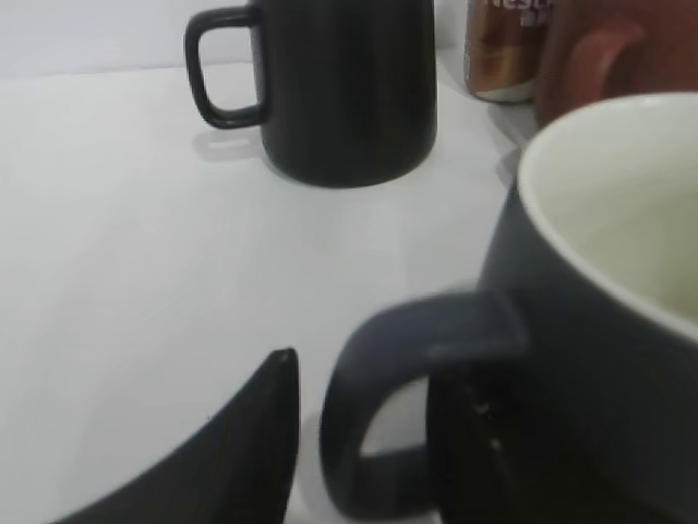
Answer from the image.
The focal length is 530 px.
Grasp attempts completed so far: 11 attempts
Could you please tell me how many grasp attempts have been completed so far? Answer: So far, 11 attempts have been completed.
So how far away from us is the cup at (611, 329) in this picture, in inches? Round it. Answer: 3 inches.
From where this photo was taken, how far away is the loop handle at (414, 340), in inches? Round it. Answer: 4 inches.
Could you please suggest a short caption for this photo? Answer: Mugs on a white surface
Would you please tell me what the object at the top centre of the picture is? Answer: A black mug with a handle
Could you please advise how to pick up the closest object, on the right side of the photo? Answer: Grip it firmly by its handle and keep it upright in case there is something inside.
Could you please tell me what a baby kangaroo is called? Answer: A joey
